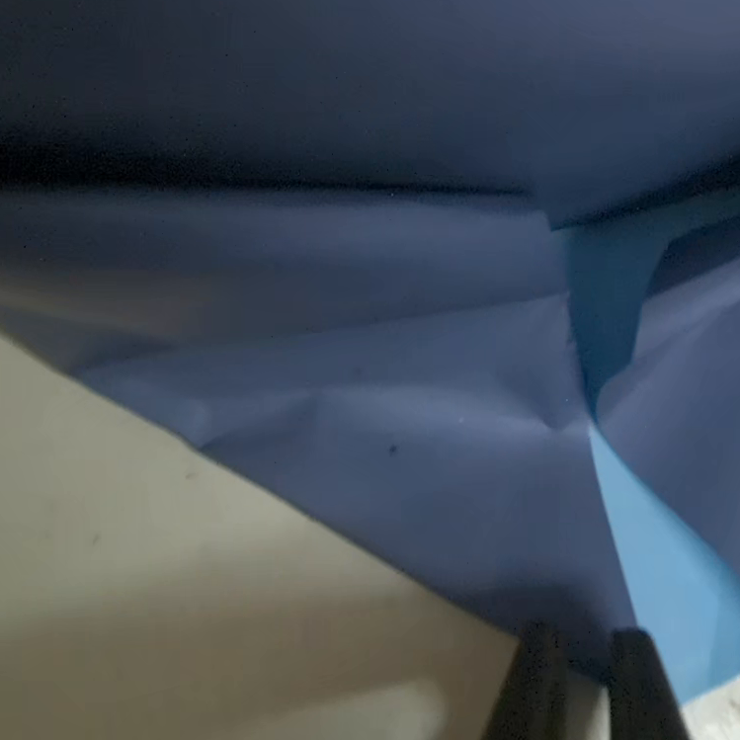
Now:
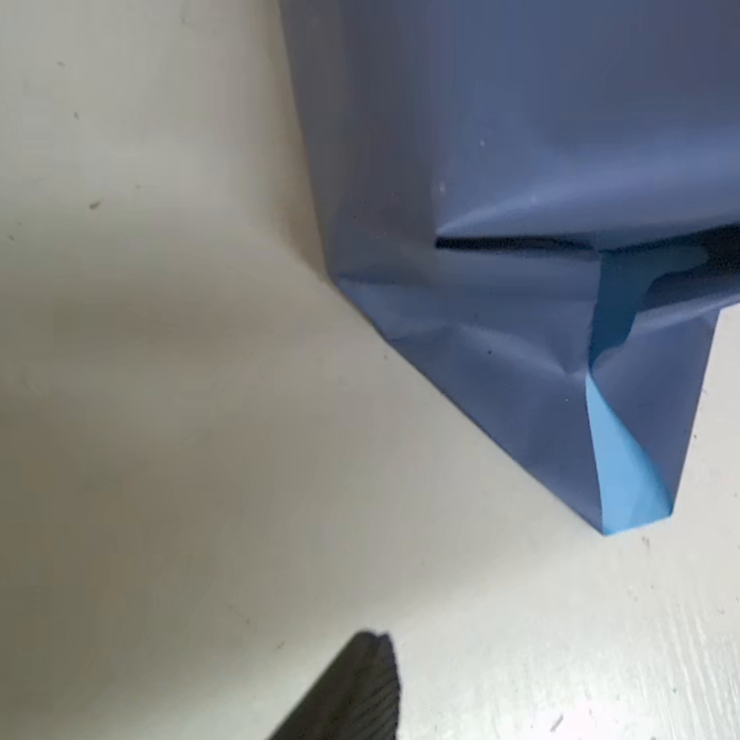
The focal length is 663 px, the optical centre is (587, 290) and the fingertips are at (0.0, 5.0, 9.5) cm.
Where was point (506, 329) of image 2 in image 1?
[418, 380]
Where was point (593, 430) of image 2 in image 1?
[615, 525]
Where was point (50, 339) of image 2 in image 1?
out of view
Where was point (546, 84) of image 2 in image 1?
out of view
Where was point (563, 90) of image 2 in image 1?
out of view
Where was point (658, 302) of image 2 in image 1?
[685, 274]
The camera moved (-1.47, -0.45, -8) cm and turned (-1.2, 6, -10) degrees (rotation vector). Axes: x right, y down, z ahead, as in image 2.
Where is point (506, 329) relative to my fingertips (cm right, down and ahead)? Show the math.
In image 1: (418, 380)
Lens distortion: small
With the camera's turn undone = (418, 380) rotated by (1.2, -6, 10) degrees = (330, 331)
Disparity in x = 330 - 506 = -176 px
Pixels from centre = 330 - 587 = -257 px
Depth = (focal length * move right - pixels from centre * move ahead) / disparity = (663 * (-1.47) - (-257) * (-8)) / (-176) = (-974.61 - 2056) / (-176) = -3030.61 / (-176) = 17.2 cm
Right of the camera = (x - centre x) * depth / focal length = (506 - 587) * 17.2 / 663 = -2.1 cm
Down from the camera = (y - centre y) * depth / focal length = (329 - 290) * 17.2 / 663 = 1.0 cm
Offset = (right, down, depth) - fingertips = (-2.1, 1.0, 17.2) - (0.0, 5.0, 9.5) = (-2.1, -4.0, 7.7) cm
If I closed now, would that point be between the fingertips? no
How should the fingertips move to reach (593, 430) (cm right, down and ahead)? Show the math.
In image 1: (615, 525)
Lens distortion: small
With the camera's turn undone = (615, 525) rotated by (1.2, -6, 10) degrees = (506, 506)
Disparity in x = 506 - 593 = -87 px
Pixels from centre = 506 - 587 = -81 px
Depth = (focal length * move right - pixels from centre * move ahead) / disparity = (663 * (-1.47) - (-81) * (-8)) / (-87) = (-974.61 - 648) / (-87) = -1622.61 / (-87) = 18.7 cm
Right of the camera: about 0.2 cm
Down from the camera: about 3.7 cm
Offset = (right, down, depth) - fingertips = (0.2, 3.7, 18.7) - (0.0, 5.0, 9.5) = (0.2, -1.3, 9.2) cm
If I closed now, would that point be between the fingertips? no
